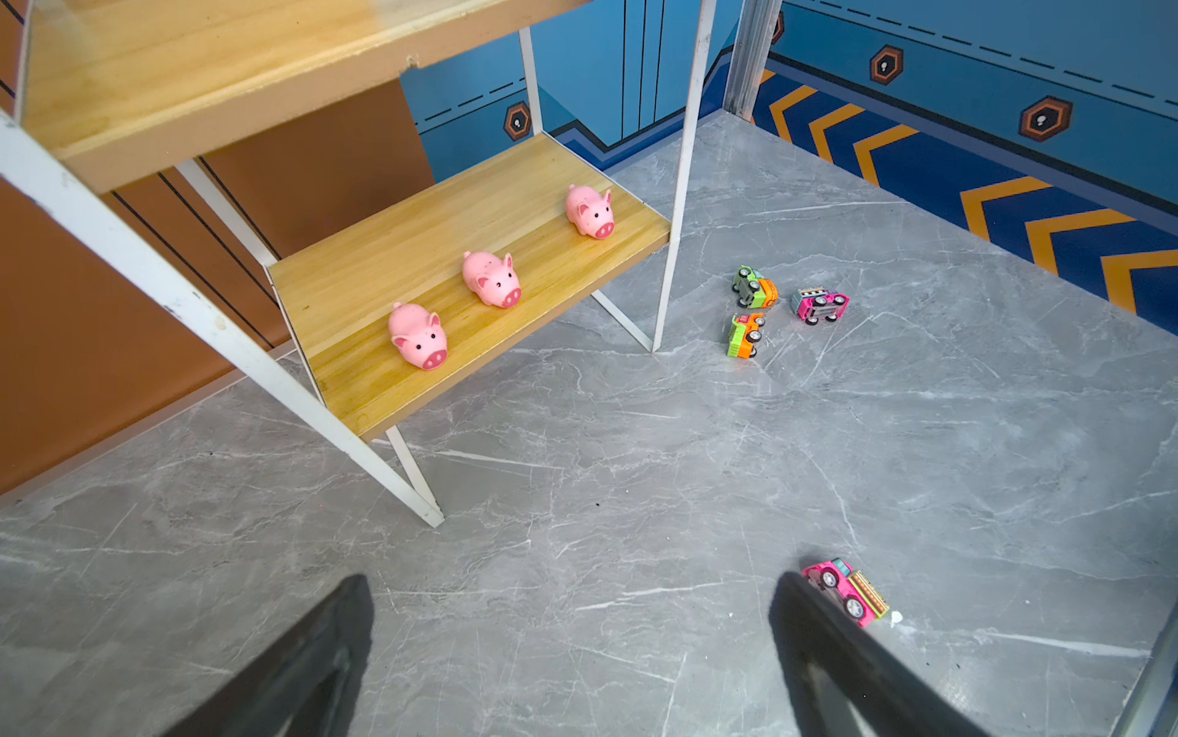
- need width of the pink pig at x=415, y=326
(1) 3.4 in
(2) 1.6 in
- (2)
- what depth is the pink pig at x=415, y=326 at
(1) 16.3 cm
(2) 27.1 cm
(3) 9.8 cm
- (2)
